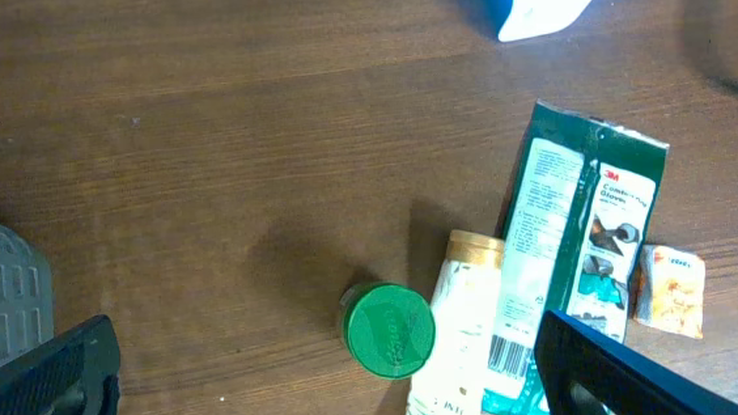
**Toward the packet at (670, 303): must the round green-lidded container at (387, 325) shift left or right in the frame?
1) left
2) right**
2) right

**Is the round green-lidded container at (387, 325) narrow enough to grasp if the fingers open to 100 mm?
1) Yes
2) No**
1) Yes

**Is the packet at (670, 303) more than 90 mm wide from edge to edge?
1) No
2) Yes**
1) No

